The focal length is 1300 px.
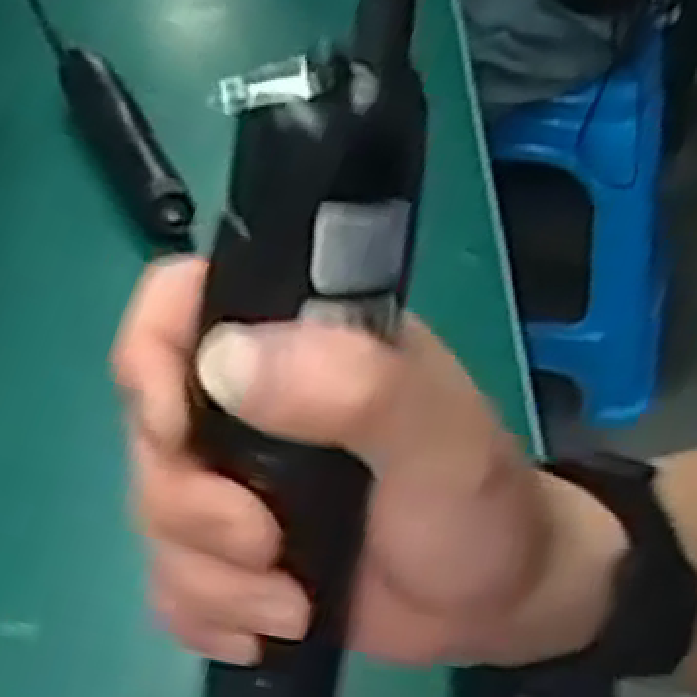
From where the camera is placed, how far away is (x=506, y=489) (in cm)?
28.3

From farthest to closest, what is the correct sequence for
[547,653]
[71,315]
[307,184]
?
[71,315]
[547,653]
[307,184]

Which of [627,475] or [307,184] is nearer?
[307,184]

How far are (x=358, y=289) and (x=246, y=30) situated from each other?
99.8cm

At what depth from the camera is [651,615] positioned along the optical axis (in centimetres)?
34.4

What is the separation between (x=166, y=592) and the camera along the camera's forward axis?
0.954 feet

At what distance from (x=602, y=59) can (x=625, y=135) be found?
121 mm

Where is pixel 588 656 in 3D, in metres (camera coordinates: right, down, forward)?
(0.064, 0.082, 0.344)

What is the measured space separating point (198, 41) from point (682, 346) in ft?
2.73

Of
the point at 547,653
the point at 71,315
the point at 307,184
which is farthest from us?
the point at 71,315

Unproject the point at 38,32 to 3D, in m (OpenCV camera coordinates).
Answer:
(-0.219, -0.222, 0.926)

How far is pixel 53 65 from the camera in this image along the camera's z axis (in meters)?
0.94

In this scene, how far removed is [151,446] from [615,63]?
1.27 meters

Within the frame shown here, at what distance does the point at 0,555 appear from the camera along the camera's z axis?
1.24 m

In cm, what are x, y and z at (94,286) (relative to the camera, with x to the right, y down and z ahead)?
(-21.0, -5.1, 107.7)

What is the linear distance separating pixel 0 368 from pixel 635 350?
878 mm

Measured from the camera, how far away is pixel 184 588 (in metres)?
0.29

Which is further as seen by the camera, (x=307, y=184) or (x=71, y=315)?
(x=71, y=315)

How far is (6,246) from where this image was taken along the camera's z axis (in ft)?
3.49

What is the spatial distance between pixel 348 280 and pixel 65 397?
93.0cm

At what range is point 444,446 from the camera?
0.876 ft

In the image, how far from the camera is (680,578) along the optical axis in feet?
1.14

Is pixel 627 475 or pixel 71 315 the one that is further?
pixel 71 315
